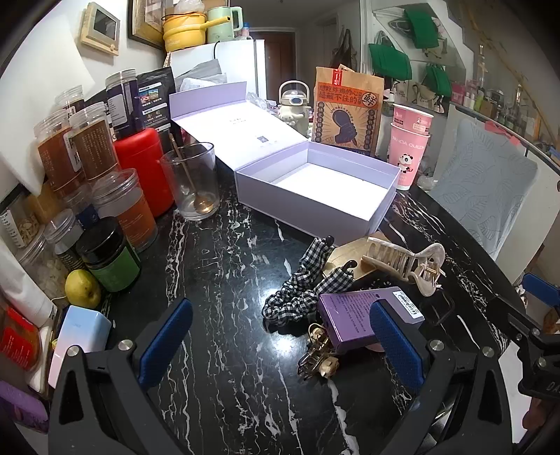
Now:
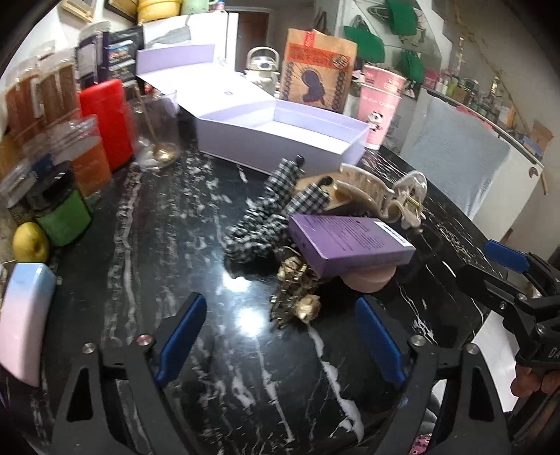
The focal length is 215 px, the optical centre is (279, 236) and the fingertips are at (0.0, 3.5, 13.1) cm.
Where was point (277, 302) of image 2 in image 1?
[304, 362]
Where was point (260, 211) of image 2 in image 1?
[295, 284]
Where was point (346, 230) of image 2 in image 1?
[364, 308]
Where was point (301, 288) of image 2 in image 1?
[324, 353]
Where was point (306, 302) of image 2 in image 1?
[326, 364]
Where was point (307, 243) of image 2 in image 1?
[330, 325]
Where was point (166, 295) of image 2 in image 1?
[215, 348]
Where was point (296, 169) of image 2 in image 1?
[326, 248]
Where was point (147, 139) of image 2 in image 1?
[187, 188]
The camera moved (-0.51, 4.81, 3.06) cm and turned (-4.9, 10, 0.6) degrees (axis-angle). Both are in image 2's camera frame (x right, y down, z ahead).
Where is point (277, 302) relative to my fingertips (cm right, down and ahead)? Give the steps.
Match in image 1: (304, 362)
Lens distortion: too large to triangulate
Estimated depth ~ 14.1 cm
Right of the camera ~ -0.1 cm
Down from the camera ~ 4.5 cm
Offset = (right, down, depth) - fingertips = (-0.1, 4.5, 14.1) - (0.0, 3.5, 13.1) = (-0.1, 1.0, 1.0) cm
Would closing now pinch that exact spot? maybe
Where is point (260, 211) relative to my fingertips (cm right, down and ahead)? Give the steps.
Match in image 1: (295, 284)
Lens distortion: small
Corrected for the turn = (295, 284) rotated by (4.9, -10, -0.6) degrees = (258, 265)
Disparity in y = 265 - 211 = 54 px
Pixels from centre = 265 - 236 = 29 px
Depth = (focal length * move down - pixels from centre * move ahead) / disparity = (215 * 4.81 - 29 * 3.06) / 54 = (1034.15 - 88.74) / 54 = 945.41 / 54 = 17.5 cm
Right of the camera = (x - centre x) * depth / focal length = (260 - 279) * 17.5 / 215 = -1.5 cm
Down from the camera = (y - centre y) * depth / focal length = (211 - 236) * 17.5 / 215 = -2.0 cm
Offset = (right, down, depth) - fingertips = (-1.5, -2.0, 17.5) - (0.0, 3.5, 13.1) = (-1.5, -5.5, 4.4) cm
Would closing now pinch that exact spot? no
